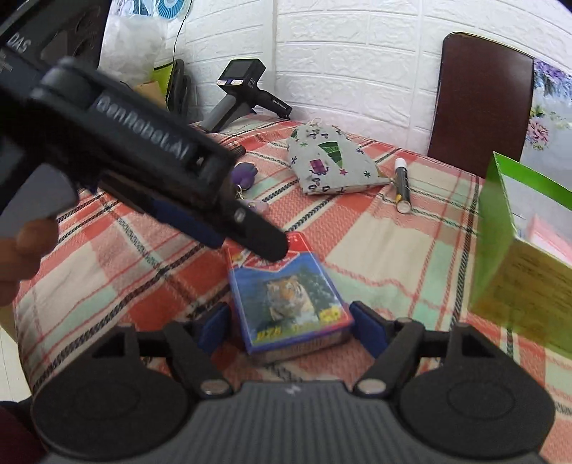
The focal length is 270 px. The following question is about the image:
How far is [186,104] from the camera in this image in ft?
2.156

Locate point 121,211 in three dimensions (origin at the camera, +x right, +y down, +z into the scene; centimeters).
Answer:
(-19.0, -3.8, 24.8)

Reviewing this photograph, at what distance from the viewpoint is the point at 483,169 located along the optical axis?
360 millimetres

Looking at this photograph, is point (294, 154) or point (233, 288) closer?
point (233, 288)

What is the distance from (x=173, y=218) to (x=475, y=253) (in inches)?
9.66

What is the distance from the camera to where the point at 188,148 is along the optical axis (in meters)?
0.070

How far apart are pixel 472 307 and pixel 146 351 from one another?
0.619ft

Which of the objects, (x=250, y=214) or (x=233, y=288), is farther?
(x=233, y=288)

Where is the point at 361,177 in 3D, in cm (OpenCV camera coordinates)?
(7.4, -7.4, 27.3)

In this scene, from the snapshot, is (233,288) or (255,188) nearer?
(233,288)

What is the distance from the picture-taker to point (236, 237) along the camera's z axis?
10.8 centimetres

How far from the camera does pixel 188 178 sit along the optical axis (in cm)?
7.2

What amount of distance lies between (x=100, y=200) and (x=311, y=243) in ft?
0.892

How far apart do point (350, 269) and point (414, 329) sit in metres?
0.106

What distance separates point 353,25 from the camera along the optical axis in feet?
1.205

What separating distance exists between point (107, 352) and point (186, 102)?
0.790 m

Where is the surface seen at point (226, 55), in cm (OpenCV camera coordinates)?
(-17.8, -51.3, 56.2)

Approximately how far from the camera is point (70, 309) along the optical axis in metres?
0.144

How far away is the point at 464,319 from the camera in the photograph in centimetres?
14.8

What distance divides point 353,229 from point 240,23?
631mm

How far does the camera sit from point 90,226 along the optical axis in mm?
228

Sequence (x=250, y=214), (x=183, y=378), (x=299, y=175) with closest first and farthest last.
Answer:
(x=183, y=378)
(x=250, y=214)
(x=299, y=175)

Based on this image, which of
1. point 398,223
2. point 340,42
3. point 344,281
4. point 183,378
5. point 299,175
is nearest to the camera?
point 183,378
